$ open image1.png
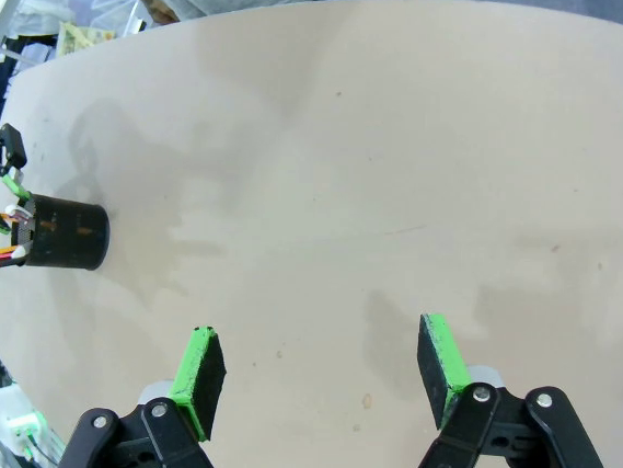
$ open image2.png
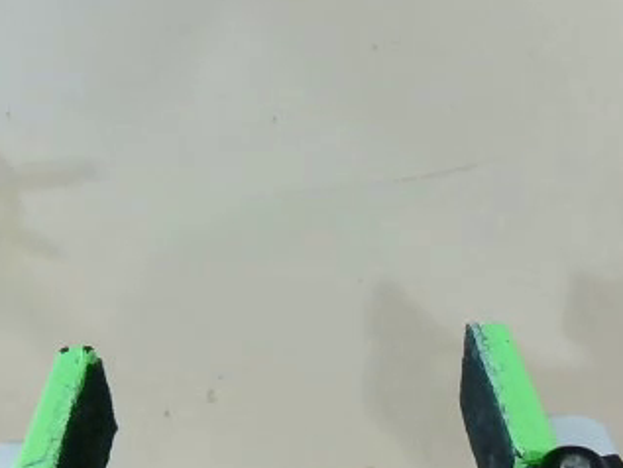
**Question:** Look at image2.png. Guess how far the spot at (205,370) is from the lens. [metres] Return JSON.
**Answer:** {"answer_m": 0.301}

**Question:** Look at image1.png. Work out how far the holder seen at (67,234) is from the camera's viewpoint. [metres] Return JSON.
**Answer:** {"answer_m": 0.365}

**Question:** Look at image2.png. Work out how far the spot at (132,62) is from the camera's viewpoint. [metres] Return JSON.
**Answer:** {"answer_m": 0.325}

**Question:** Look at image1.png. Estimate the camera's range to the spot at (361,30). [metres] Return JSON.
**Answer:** {"answer_m": 0.292}

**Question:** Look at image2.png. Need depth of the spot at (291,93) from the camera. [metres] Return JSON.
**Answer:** {"answer_m": 0.290}

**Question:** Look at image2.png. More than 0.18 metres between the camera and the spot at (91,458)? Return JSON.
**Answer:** {"answer": false}

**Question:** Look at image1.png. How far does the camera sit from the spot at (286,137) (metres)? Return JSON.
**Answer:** {"answer_m": 0.313}

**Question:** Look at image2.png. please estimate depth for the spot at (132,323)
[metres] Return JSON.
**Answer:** {"answer_m": 0.317}

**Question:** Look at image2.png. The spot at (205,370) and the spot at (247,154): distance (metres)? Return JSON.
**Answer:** {"answer_m": 0.094}

